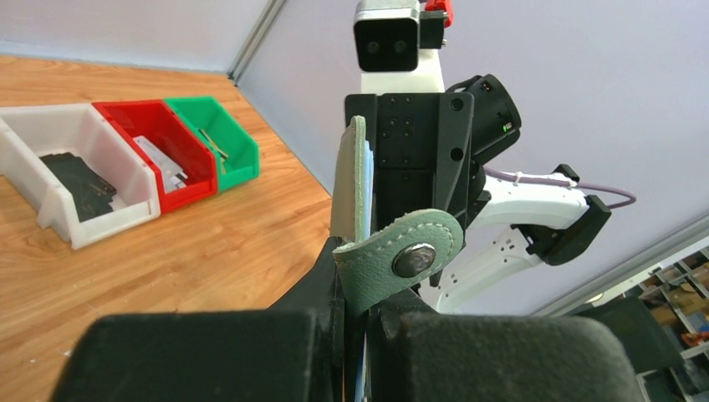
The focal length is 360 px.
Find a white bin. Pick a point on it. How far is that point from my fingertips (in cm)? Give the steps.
Where the fingertips would meet: pixel (359, 249), depth: about 14.9 cm
White bin: pixel (43, 130), depth: about 47.1 cm
Ahead = object depth - fingertip depth = 47.1 - 14.9 = 32.2 cm
Right of the fingertips: about -41.9 cm
Down from the fingertips: about -11.7 cm
Distance = sqrt(ahead^2 + right^2 + down^2) = sqrt(32.2^2 + (-41.9)^2 + (-11.7)^2) = 54.1 cm
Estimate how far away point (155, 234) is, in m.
0.533
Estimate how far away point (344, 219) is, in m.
0.117
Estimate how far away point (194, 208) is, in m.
0.613
